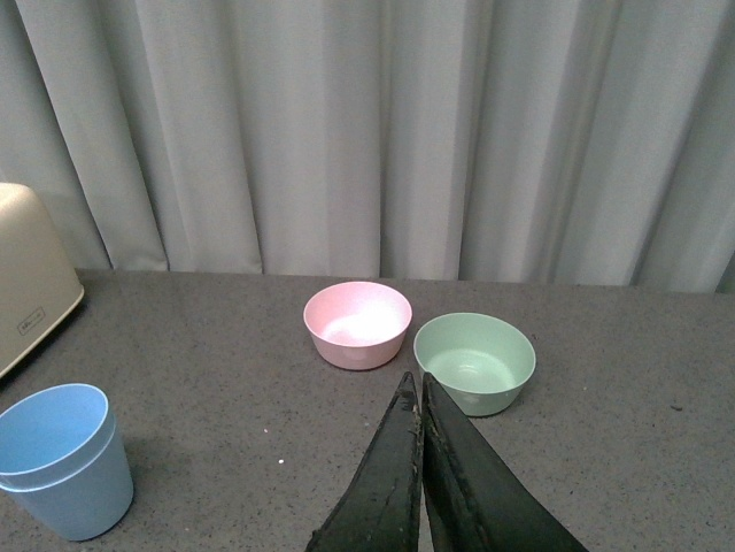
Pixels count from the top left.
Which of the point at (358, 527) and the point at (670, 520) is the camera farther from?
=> the point at (670, 520)
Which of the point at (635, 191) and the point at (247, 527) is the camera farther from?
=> the point at (635, 191)
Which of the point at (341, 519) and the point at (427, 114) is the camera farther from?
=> the point at (427, 114)
